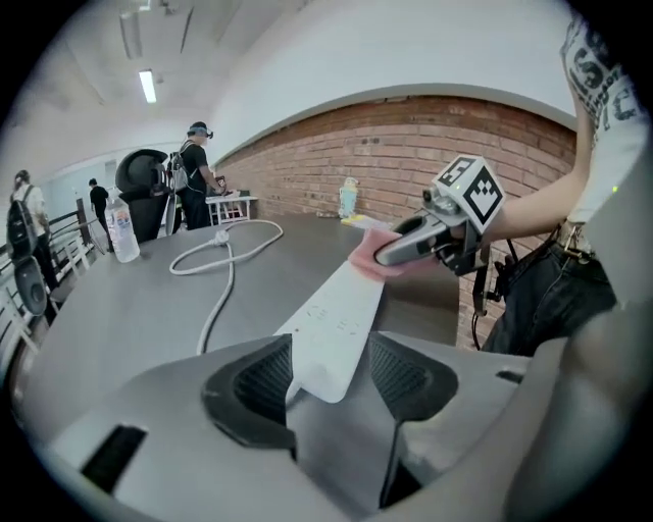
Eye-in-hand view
The scene depth at the point at (304, 137) is 101.7 centimetres.
From where the picture was taken, the point at (392, 283) is about 30.8 centimetres away.
From the viewpoint of this photo, the point at (290, 167) is 122.9 centimetres away.
From the viewpoint of this photo, the point at (402, 206) is 72.4 centimetres away.
The estimated depth of the point at (399, 323) from the camera is 21.1 centimetres.
The point at (198, 275) sits 26.3 centimetres from the camera.
